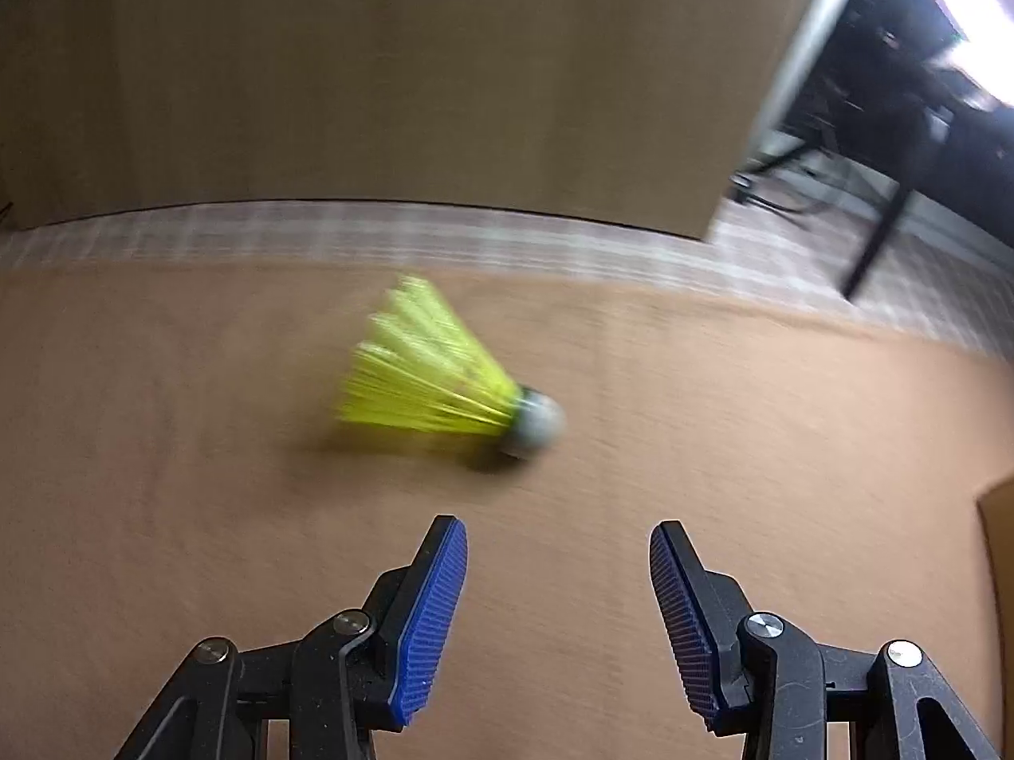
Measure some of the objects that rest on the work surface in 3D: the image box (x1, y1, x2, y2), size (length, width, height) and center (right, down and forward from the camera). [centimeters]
yellow shuttlecock: [338, 277, 563, 457], [7.0, 4.9, 5.4], [-1.9, 1.0, 17.7] cm

